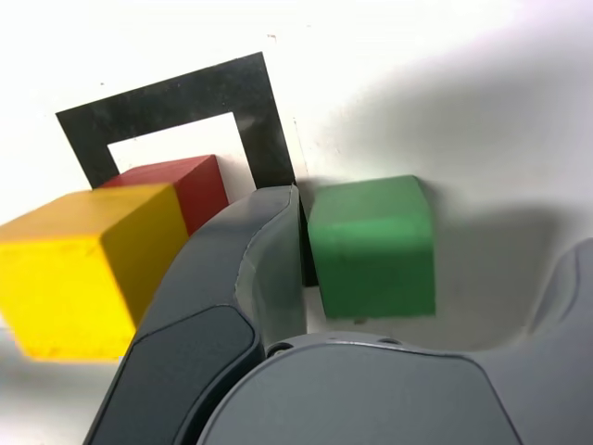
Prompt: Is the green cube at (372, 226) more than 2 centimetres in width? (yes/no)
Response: yes

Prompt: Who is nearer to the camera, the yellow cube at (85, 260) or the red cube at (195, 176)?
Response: the yellow cube

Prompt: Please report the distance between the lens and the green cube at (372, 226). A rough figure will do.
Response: 12 centimetres

